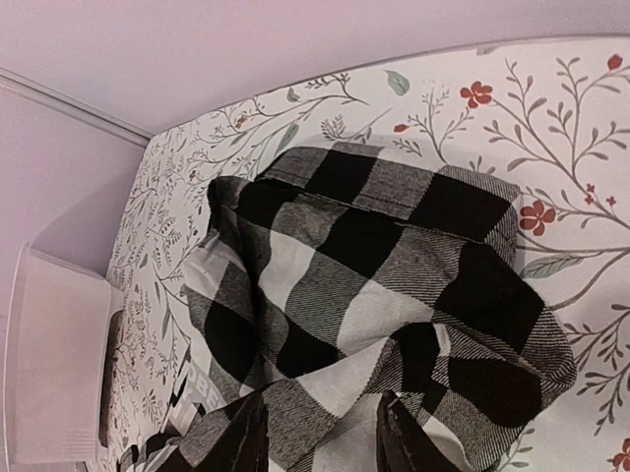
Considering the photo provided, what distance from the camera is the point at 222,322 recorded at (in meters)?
0.188

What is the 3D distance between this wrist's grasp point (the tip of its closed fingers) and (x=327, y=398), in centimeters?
3.3

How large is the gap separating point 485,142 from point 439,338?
9.7 centimetres

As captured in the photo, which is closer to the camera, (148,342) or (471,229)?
(471,229)

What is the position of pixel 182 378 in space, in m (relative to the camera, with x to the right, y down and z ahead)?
(-0.112, 0.120, 0.247)

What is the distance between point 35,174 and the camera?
18.93 inches

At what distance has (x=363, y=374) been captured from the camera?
12.2 centimetres

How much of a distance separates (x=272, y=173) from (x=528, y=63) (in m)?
0.168

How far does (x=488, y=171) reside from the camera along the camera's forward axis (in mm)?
142

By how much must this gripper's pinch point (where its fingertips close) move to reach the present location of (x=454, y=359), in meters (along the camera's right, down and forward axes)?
(0.049, -0.006, 0.017)

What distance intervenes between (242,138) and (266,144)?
47 mm

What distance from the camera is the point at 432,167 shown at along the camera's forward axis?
14.9 centimetres

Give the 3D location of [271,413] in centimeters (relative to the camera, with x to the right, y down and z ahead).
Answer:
(-2.0, 7.9, 13.3)

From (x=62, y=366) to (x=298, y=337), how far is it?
399mm

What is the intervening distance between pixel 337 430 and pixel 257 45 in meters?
0.286

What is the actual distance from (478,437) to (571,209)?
97mm

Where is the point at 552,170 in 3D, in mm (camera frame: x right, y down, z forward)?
(103, -28, 120)

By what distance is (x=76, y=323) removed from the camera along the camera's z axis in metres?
0.371

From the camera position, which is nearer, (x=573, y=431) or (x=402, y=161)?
(x=573, y=431)

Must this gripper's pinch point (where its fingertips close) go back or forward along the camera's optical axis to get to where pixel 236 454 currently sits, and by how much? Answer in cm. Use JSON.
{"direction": "back", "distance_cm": 3.2}

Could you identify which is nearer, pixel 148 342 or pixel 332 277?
pixel 332 277

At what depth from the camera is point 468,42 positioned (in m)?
0.178

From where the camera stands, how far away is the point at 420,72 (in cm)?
18.5

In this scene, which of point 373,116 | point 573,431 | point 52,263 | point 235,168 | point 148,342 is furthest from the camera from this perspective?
point 52,263

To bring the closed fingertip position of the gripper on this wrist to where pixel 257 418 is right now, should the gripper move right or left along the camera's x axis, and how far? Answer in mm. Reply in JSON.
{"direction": "left", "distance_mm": 17}

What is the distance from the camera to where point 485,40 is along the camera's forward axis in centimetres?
17.0

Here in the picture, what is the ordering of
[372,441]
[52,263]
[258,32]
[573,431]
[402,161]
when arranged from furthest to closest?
1. [52,263]
2. [258,32]
3. [402,161]
4. [372,441]
5. [573,431]
